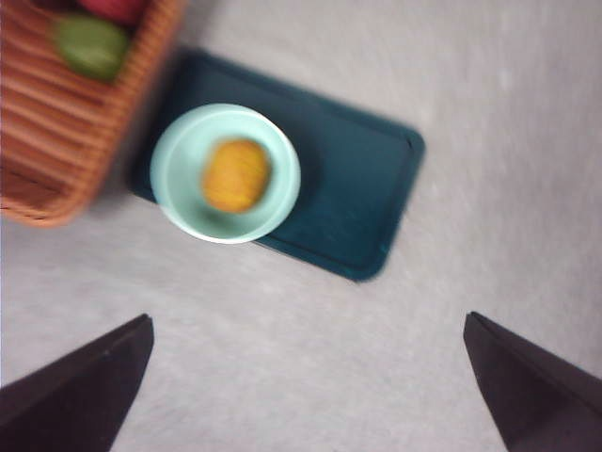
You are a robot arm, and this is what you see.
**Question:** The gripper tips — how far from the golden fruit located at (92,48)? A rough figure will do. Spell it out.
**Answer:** Three hundred seventy-five millimetres.

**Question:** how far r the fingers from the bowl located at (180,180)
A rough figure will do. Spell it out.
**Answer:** Two hundred ninety-three millimetres.

